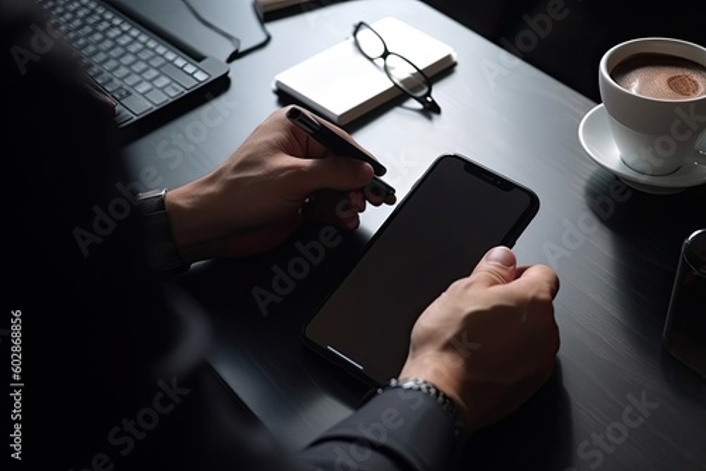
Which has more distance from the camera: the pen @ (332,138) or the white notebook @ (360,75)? white notebook
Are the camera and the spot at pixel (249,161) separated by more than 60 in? No.
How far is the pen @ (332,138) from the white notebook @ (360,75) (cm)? 14.3
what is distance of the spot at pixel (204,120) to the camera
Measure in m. 0.941
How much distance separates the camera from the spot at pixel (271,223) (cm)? 84.2
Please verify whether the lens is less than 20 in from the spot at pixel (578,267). No.
